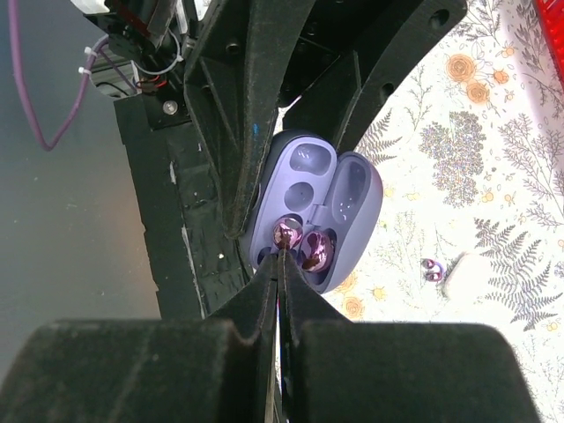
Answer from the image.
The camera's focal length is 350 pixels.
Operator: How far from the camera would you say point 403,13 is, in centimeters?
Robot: 13 cm.
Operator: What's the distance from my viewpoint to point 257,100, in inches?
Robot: 5 in.
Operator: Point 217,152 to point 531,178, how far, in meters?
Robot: 0.46 m.
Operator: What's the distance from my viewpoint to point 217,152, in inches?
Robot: 6 in.
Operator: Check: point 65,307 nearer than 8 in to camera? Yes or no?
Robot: No.
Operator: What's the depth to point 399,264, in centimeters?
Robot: 45 cm.
